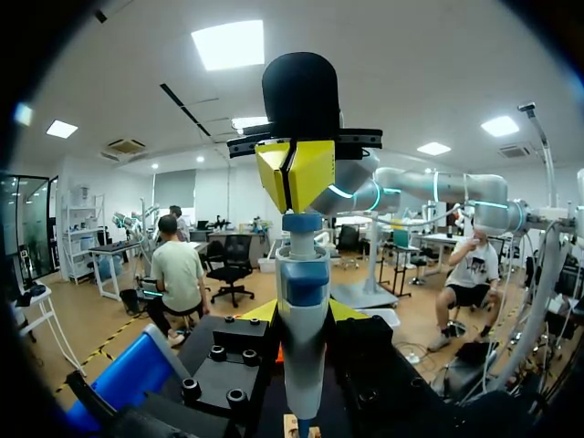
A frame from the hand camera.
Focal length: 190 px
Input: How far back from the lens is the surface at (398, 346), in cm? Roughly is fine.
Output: Maybe 137 centimetres.
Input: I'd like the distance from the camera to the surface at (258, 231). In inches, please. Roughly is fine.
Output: Around 159 inches.
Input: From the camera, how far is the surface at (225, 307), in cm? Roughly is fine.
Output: About 219 centimetres from the camera.
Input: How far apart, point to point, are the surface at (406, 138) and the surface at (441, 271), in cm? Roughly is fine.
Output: It comes to 288 centimetres.
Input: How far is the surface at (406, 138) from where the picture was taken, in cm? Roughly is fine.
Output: The depth is 306 centimetres.
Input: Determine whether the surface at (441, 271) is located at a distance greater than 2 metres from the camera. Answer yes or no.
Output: Yes
